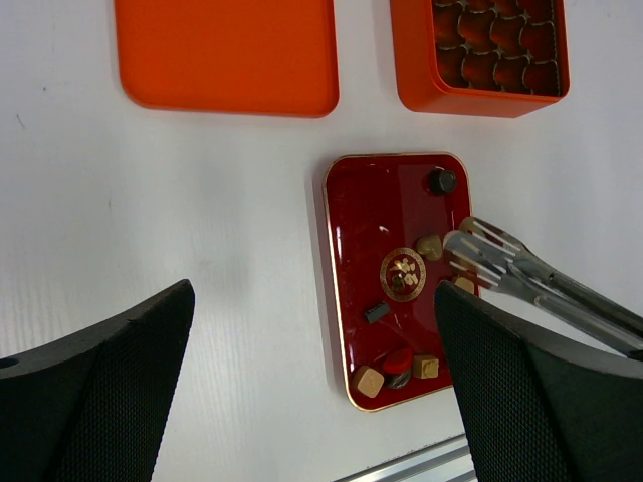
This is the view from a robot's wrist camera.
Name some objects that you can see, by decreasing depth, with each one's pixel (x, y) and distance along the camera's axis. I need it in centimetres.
1. black round chocolate: [440, 181], 40.6 cm
2. orange box: [508, 58], 40.6 cm
3. beige square chocolate: [424, 367], 39.2 cm
4. dark red tray: [378, 207], 39.0 cm
5. beige square chocolate: [366, 380], 37.0 cm
6. orange tray: [241, 56], 34.0 cm
7. metal tongs: [481, 252], 33.3 cm

